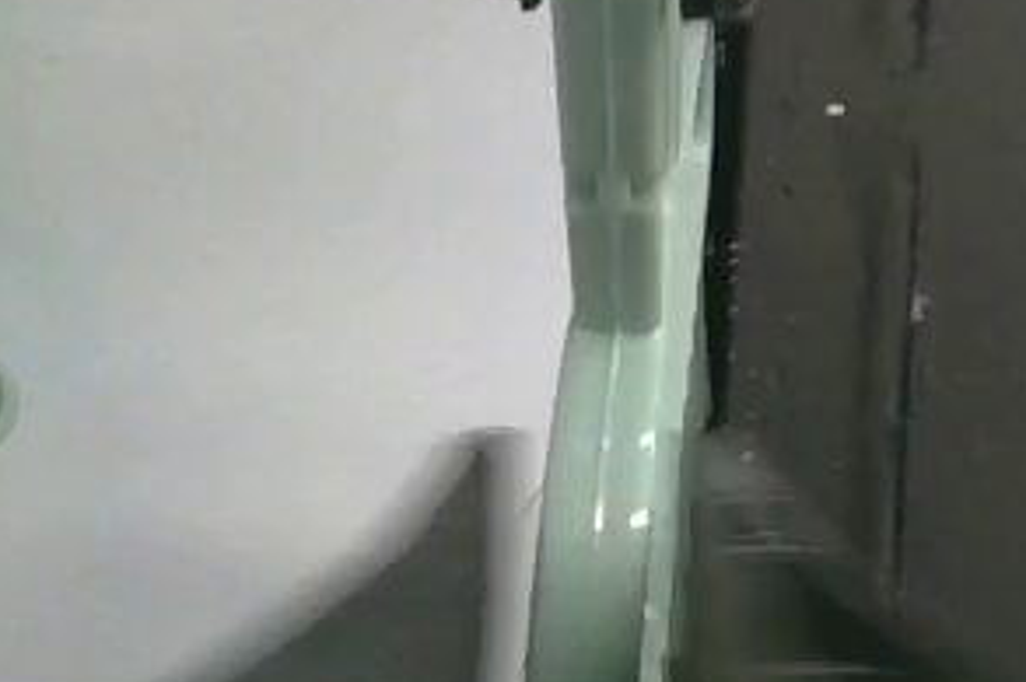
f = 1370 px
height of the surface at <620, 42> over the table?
0.310 metres.

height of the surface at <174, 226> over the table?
0.000 metres.

